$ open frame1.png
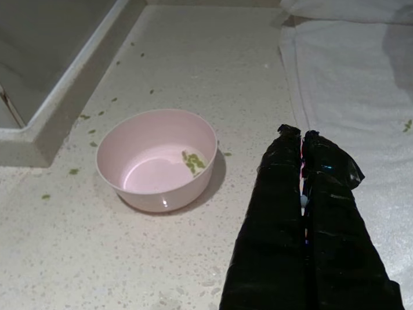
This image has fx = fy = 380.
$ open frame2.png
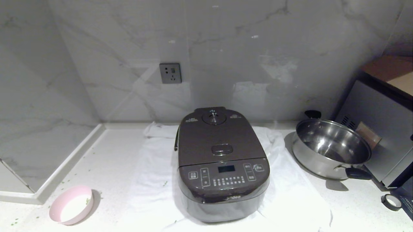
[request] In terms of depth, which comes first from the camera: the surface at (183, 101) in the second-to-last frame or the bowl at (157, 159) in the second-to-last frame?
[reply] The bowl at (157, 159) in the second-to-last frame.
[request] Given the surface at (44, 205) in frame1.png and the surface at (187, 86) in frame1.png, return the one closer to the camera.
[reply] The surface at (44, 205) in frame1.png.
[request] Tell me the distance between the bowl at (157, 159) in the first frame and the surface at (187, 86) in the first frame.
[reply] 5.5 in.
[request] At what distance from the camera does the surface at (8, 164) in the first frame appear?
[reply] 17.9 in.
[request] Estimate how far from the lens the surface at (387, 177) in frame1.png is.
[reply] 14.9 in.
